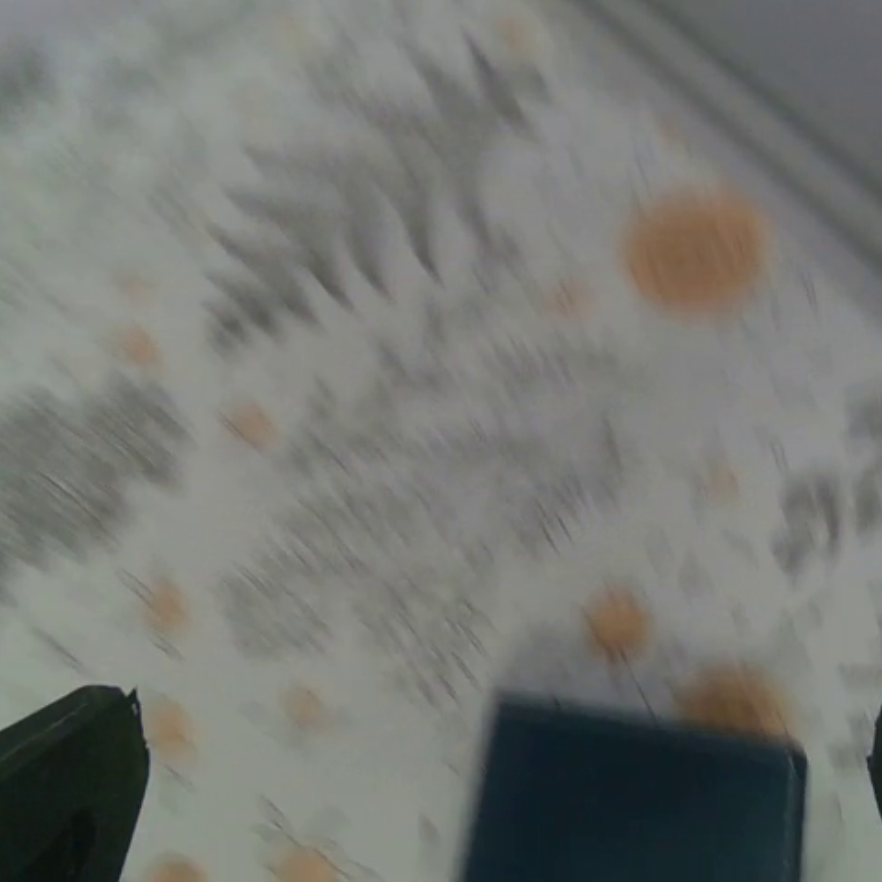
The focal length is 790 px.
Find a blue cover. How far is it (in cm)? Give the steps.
Position in the image: (623, 800)
Endpoints: (482, 790), (801, 810)
Apparent size = √((801 − 482)² + (810 − 790)²) = 320 px
Actual size ≈ 7.4 cm
Distance = focal length × actual size ÷ apparent size = 790 × 7.4 ÷ 320 = 18.3 cm
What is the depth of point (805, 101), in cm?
28.1
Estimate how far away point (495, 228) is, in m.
0.268
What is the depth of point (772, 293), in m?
0.240
